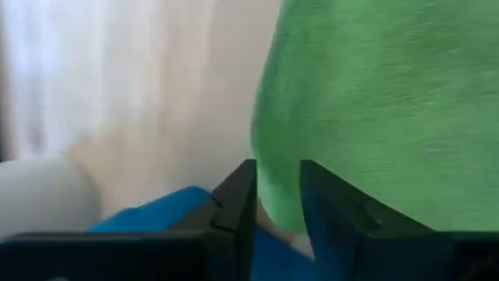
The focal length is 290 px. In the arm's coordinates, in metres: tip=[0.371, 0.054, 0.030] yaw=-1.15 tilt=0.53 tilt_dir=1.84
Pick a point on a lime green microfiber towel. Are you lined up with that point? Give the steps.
Lime green microfiber towel: pixel (399, 94)
Where the gripper would land: (315, 144)
Error right in the image ≈ 0.033 m
Error up in the image ≈ 0.028 m
Image right, in the arm's axes = (cos(yaw), sin(yaw)) = (cos(-1.15), sin(-1.15)) = (0.408, -0.913)
Image up, in the arm's axes = (-sin(yaw), cos(yaw)) = (0.913, 0.408)
Move = error right * image right + error up * image up = 0.033 * (0.408, -0.913) + 0.028 * (0.913, 0.408) = (0.039, -0.019) m
Target = tip + move = (0.371, 0.054) + (0.039, -0.019) = (0.410, 0.035) m
Length of the move = sqrt(0.039^2 + (-0.019)^2) = 0.043 m
Lined up (within 0.02 m)? 0.043 >= 0.02, so no
